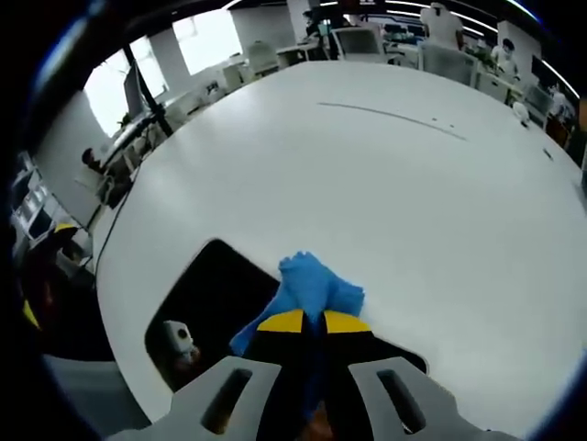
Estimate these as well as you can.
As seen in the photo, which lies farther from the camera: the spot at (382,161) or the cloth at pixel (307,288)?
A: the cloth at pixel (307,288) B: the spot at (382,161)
B
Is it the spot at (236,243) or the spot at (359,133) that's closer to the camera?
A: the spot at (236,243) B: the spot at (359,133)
A
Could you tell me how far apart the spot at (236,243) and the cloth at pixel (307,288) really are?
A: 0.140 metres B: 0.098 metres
B
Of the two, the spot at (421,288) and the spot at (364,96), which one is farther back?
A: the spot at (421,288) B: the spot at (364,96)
B
